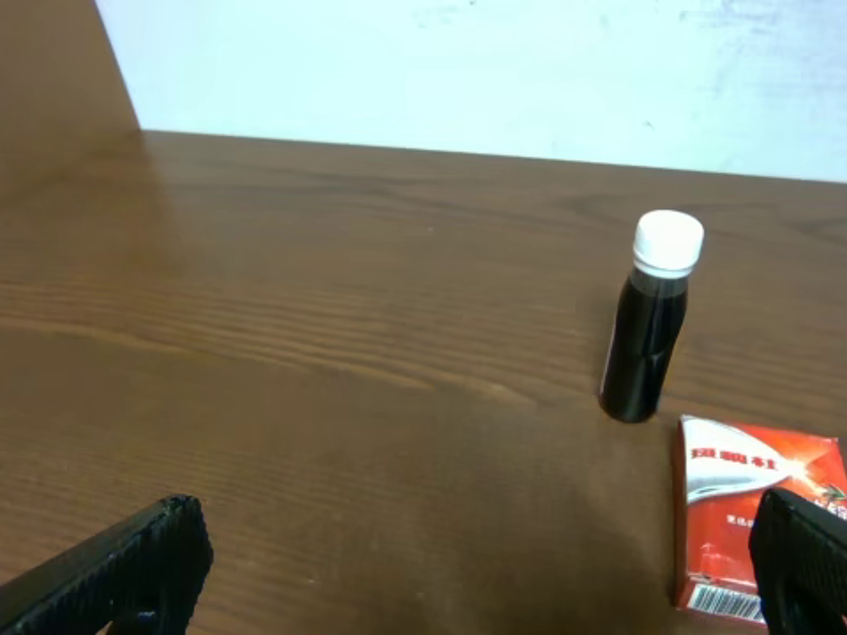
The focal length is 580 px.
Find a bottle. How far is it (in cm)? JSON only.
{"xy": [667, 231], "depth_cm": 25.3}
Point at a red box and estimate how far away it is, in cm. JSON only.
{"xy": [734, 457], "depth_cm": 25.8}
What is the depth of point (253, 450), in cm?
30.4
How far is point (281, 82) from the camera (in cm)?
60.8
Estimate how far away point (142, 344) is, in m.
0.372
